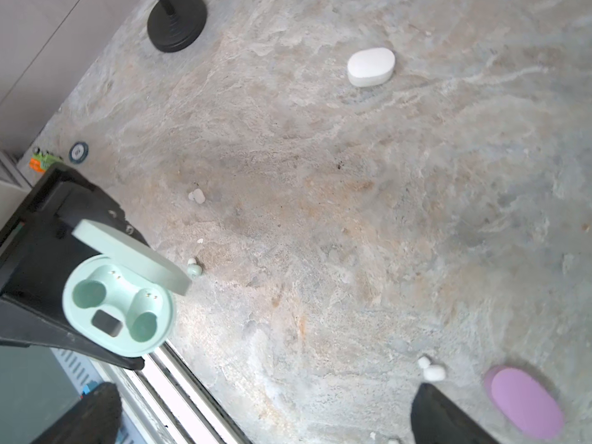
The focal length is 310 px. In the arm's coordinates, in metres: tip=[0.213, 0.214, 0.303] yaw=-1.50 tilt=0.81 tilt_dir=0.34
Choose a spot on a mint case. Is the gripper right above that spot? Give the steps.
Mint case: pixel (116, 305)
Spot straight below the gripper: (329, 345)
Error right in the picture ≈ -0.097 m
Error up in the picture ≈ 0.030 m
Picture right, in the arm's axes = (cos(yaw), sin(yaw)) = (cos(-1.50), sin(-1.50)) = (0.071, -0.997)
Picture up, in the arm's axes = (-sin(yaw), cos(yaw)) = (0.997, 0.071)
Move = error right × picture right + error up × picture up = -0.097 × (0.071, -0.997) + 0.030 × (0.997, 0.071) = (0.023, 0.099) m
Target = tip + move = (0.213, 0.214) + (0.023, 0.099) = (0.236, 0.313) m
Length of the move = √(0.023² + 0.099²) = 0.102 m
Lined up (within 0.02 m)? 0.102 ≥ 0.02, so no
